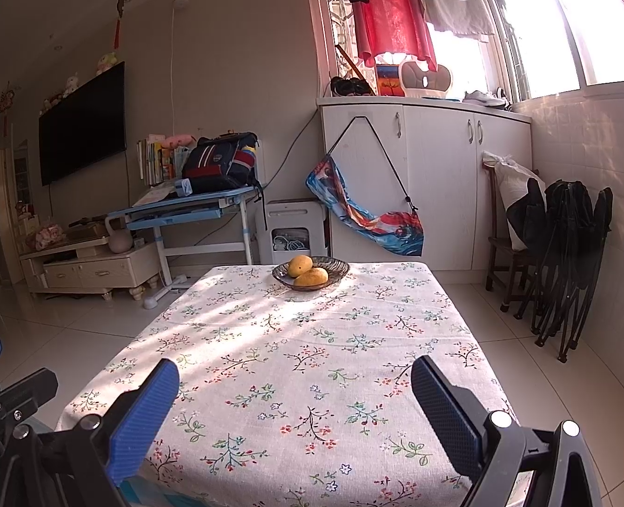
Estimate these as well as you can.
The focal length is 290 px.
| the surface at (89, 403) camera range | 0.22 m |
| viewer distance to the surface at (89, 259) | 1.50 m |
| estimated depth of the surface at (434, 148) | 1.27 m |
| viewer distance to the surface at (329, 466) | 0.18 m |
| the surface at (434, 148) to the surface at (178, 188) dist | 1.24 m |
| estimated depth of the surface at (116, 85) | 1.43 m |
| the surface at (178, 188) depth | 1.18 m |
